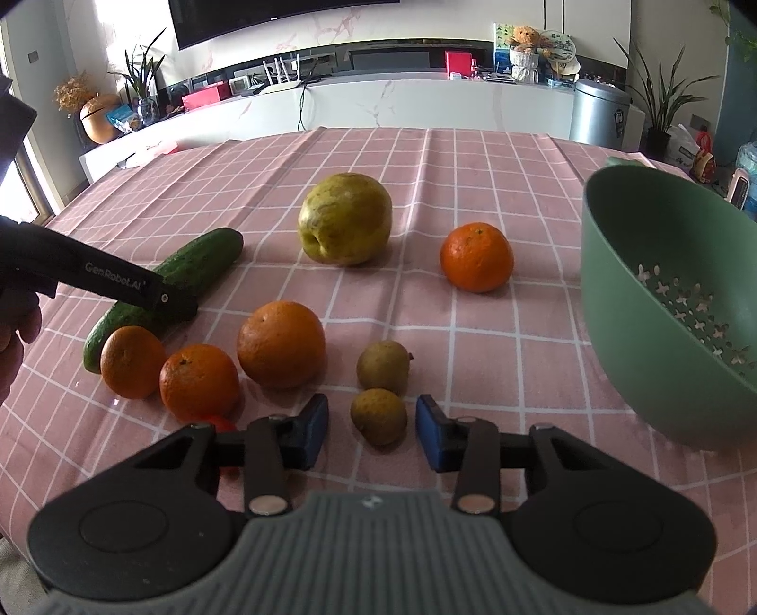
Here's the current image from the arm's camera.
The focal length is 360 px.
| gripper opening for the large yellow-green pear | 60 millimeters. |
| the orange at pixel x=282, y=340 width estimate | 45 millimeters. |
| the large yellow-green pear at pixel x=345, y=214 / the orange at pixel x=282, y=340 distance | 90 millimeters. |
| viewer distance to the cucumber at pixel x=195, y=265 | 230 millimeters. |
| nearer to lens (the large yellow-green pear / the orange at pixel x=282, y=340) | The orange. |
